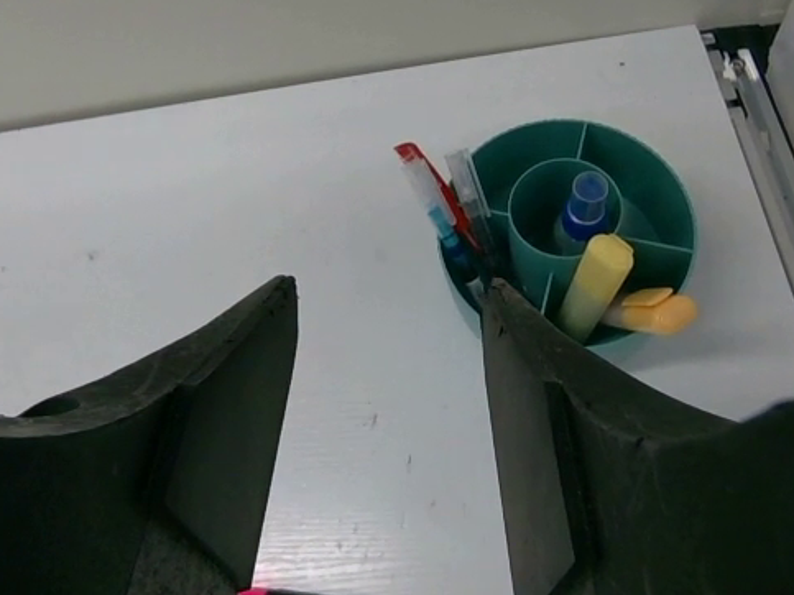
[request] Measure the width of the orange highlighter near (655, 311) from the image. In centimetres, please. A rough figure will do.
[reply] Measured across, the orange highlighter near (655, 311) comes to 2 cm.
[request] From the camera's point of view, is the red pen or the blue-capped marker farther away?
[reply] As for the blue-capped marker and the red pen, the farther away is the red pen.
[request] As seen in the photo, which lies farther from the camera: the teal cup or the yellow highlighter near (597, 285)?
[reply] Comparing the teal cup with the yellow highlighter near (597, 285), the object at greater depth is the teal cup.
